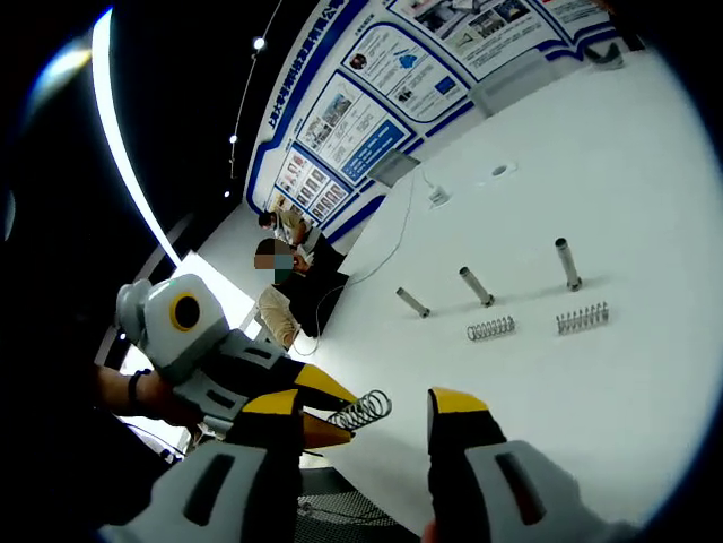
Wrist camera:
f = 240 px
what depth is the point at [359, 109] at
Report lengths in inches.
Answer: Around 77.0 inches
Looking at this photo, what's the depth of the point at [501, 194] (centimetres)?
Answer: Around 36.2 centimetres
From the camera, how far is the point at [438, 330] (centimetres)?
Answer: Around 29.3 centimetres
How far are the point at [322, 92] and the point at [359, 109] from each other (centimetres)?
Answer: Around 46.6 centimetres
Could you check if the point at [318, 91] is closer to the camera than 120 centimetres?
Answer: No
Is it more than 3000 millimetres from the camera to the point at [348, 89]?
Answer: No
